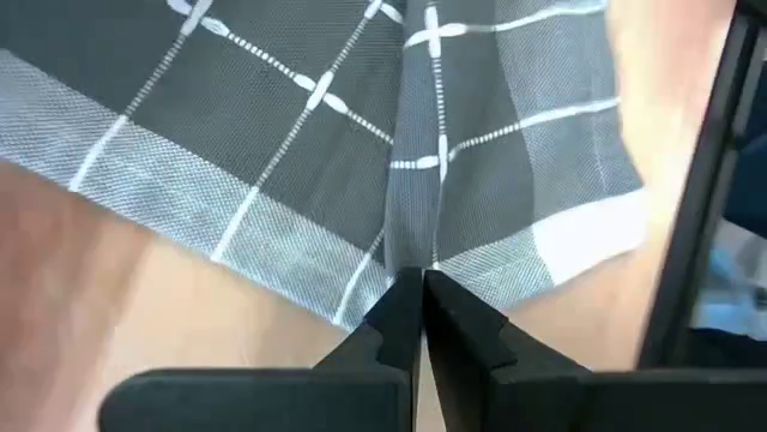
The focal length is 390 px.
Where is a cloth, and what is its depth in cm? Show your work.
Location: (344, 139)
Opposite edges: (18, 163), (630, 163)
Apparent size = 630 - 18 = 612 px
True size ~ 17.9 cm
Distance = focal length * true size / apparent size = 390 * 17.9 / 612 = 11.4 cm
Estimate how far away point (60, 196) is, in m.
0.090
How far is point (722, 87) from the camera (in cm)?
15.0
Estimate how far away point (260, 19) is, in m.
0.102
